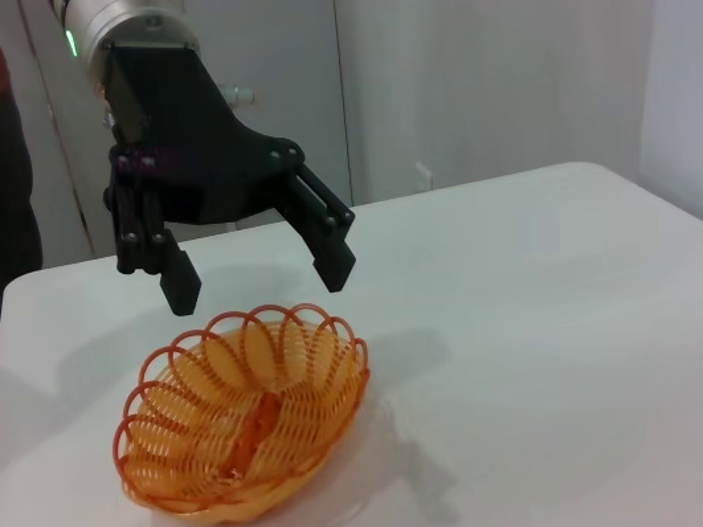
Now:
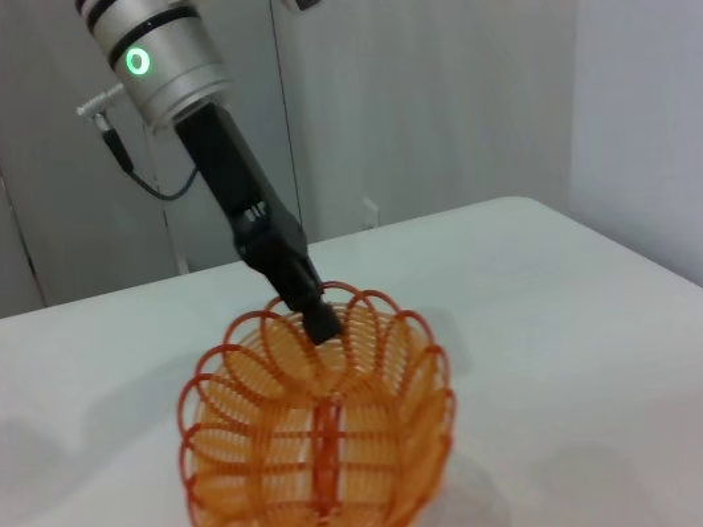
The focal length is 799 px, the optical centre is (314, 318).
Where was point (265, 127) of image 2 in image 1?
[318, 88]
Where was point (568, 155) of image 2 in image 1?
[637, 120]
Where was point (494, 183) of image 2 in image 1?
[555, 148]
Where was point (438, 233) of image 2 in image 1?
[498, 196]
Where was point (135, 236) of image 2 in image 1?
hidden
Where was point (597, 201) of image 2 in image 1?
[665, 168]
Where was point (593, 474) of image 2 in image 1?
[654, 440]
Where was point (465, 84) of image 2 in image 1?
[530, 44]
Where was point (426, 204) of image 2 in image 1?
[482, 169]
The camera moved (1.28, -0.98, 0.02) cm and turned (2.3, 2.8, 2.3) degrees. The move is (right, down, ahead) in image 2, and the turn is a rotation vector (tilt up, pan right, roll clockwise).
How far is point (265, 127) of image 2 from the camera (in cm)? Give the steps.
Same point in image 1: (318, 88)
Lens distortion: small
With the camera's turn undone = (318, 88) rotated by (-2.3, -2.8, -2.3) degrees = (271, 123)
Shift in x = 271 - 265 = 6 px, too small to triangulate
Estimated depth ≈ 199.5 cm
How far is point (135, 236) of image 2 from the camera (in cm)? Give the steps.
Same point in image 1: hidden, so can't triangulate
Estimated depth ≈ 199.7 cm
